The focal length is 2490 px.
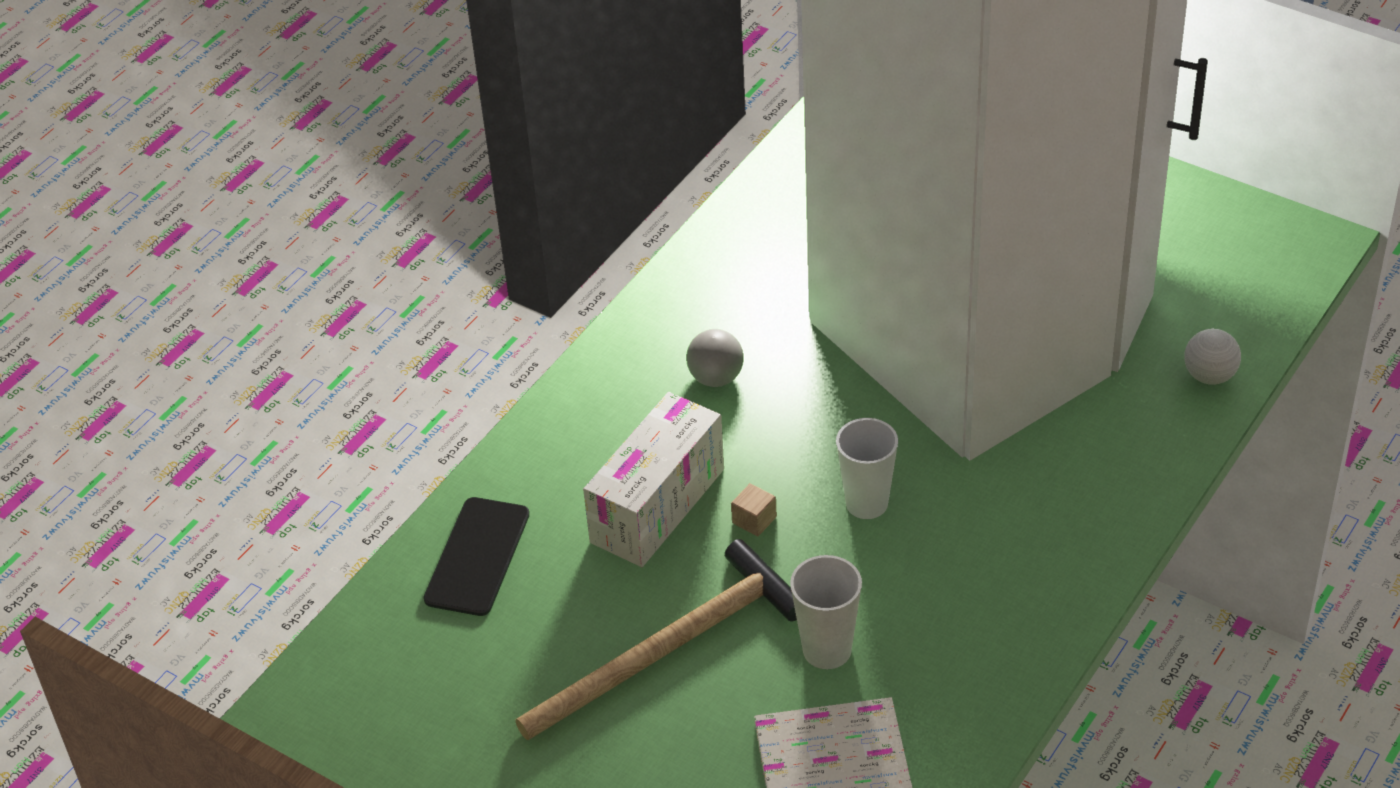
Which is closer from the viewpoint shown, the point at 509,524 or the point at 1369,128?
the point at 509,524

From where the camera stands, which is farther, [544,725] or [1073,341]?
[1073,341]

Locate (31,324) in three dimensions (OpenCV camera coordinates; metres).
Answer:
(-1.111, -0.116, 4.145)

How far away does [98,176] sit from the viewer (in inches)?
173.16

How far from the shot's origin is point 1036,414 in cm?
280.1

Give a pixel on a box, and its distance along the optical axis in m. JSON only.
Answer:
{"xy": [654, 479], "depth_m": 2.654}

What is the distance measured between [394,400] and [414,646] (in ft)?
4.573

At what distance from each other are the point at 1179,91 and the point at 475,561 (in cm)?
104.7

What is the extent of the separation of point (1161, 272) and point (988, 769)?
0.753 m

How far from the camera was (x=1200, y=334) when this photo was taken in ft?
9.220

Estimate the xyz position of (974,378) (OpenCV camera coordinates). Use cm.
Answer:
(29.5, -1.7, 267.8)

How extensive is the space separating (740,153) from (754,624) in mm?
1856

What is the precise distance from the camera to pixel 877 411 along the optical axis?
283.0 cm

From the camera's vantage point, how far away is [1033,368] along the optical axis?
2740 millimetres

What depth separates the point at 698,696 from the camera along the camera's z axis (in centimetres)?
256.5

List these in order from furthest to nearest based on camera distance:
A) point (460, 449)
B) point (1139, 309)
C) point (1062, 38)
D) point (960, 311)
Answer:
point (460, 449)
point (1139, 309)
point (960, 311)
point (1062, 38)

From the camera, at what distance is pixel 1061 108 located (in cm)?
248.2

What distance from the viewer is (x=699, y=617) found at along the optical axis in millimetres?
2605
